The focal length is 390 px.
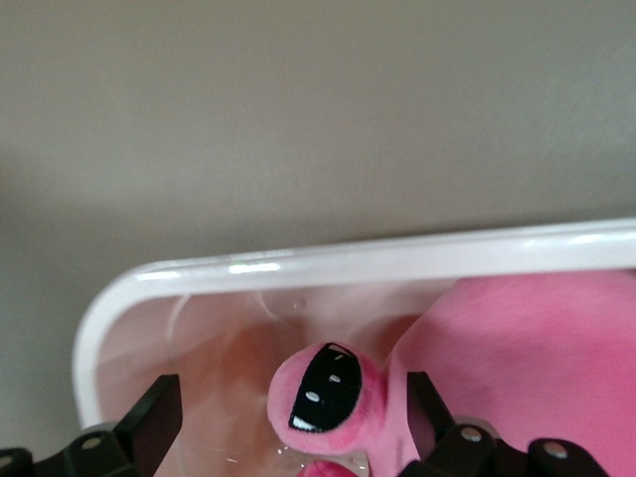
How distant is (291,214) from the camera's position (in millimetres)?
290

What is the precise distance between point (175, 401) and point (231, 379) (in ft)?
0.46

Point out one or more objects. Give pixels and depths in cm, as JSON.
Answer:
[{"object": "hot-pink plush toy", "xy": [518, 368], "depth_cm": 17.9}]

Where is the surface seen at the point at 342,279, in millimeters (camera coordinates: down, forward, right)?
(14, 139, 8)

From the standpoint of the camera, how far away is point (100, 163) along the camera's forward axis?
0.33 m

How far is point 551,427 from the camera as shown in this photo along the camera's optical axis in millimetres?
174

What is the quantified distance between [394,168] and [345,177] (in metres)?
0.04

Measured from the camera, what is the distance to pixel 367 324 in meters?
0.28

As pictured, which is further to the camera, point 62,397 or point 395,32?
point 62,397

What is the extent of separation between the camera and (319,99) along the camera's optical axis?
273 mm

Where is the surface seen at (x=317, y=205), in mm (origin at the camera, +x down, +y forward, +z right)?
(-26, 283, -2)

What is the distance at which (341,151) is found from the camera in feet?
0.90

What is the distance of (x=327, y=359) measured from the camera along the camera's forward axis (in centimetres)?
18.5

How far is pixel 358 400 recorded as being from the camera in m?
0.18

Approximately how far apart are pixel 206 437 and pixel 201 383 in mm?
36

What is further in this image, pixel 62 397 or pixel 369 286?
pixel 62 397

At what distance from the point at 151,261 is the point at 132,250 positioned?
21 millimetres

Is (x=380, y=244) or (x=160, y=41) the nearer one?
(x=380, y=244)
